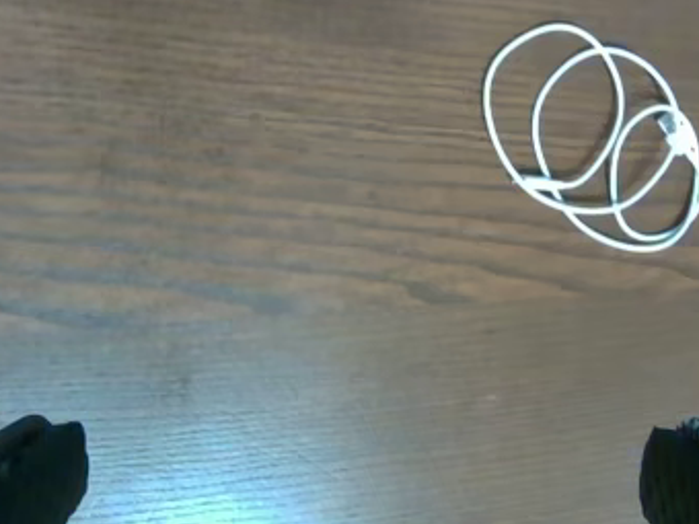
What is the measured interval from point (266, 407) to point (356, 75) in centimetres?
17.2

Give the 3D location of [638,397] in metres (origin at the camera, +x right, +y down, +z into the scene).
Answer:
(0.173, 0.081, 0.399)

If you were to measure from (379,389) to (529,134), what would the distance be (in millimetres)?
161

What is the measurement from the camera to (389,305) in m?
0.348

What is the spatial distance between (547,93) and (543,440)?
7.72 inches

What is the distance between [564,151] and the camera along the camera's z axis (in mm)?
374

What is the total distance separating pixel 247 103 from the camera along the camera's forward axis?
0.320 m

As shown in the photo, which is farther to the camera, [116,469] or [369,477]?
[369,477]

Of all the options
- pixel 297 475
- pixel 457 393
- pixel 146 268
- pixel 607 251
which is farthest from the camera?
pixel 607 251

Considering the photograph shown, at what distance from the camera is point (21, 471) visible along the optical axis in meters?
0.092

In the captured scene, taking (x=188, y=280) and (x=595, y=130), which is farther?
(x=595, y=130)

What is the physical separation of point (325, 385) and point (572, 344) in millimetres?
146

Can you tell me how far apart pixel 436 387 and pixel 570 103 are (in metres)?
0.176

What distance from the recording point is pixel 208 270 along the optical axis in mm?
320

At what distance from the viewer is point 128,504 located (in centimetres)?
31.6

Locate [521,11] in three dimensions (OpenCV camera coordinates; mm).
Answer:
(95, -139, 360)

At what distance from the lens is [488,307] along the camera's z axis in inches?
14.37

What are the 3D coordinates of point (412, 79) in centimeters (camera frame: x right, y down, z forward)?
(3.3, -9.6, 34.4)

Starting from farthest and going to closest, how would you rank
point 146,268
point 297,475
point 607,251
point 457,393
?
point 607,251 → point 457,393 → point 297,475 → point 146,268

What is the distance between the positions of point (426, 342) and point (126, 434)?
15.3 cm

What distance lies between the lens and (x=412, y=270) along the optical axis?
1.150 feet

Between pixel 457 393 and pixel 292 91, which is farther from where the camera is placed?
pixel 457 393

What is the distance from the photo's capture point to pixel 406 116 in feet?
1.128
